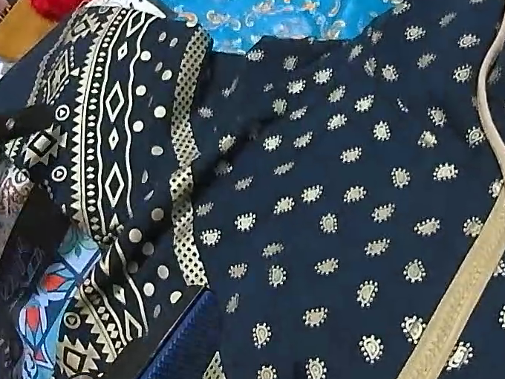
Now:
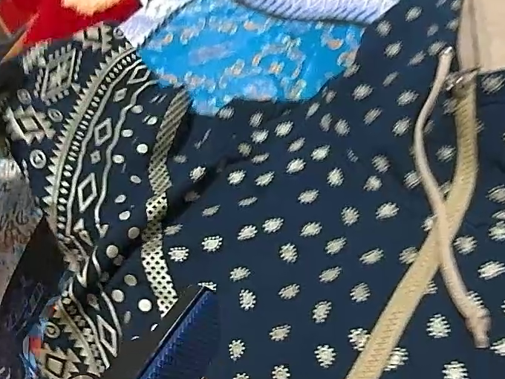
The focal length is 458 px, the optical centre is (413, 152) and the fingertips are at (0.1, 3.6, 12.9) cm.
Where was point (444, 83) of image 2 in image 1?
out of view
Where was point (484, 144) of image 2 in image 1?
out of view
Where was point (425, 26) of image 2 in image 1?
out of view
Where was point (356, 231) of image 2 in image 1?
[408, 196]
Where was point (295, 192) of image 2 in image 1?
[337, 151]
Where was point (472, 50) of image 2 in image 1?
out of view
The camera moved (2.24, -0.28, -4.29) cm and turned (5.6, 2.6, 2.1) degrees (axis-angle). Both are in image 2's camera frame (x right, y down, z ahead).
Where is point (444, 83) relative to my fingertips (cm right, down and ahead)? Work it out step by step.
In image 1: out of view, so can't triangulate
Depth ~ 28.7 cm
Right of the camera = (x - centre x) * depth / focal length = (444 - 413) * 28.7 / 458 = 1.9 cm
Down from the camera = (y - centre y) * depth / focal length = (83 - 152) * 28.7 / 458 = -4.3 cm
Offset = (right, down, depth) - fingertips = (1.9, -4.3, 28.7) - (0.1, 3.6, 12.9) = (1.8, -7.9, 15.8) cm
Between the fingers? no
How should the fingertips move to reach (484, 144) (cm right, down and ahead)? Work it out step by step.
In image 1: out of view, so can't triangulate
Depth ~ 26.3 cm
Right of the camera = (x - centre x) * depth / focal length = (484 - 413) * 26.3 / 458 = 4.1 cm
Down from the camera = (y - centre y) * depth / focal length = (144 - 152) * 26.3 / 458 = -0.5 cm
Offset = (right, down, depth) - fingertips = (4.1, -0.5, 26.3) - (0.1, 3.6, 12.9) = (4.0, -4.1, 13.4) cm
Between the fingers? no
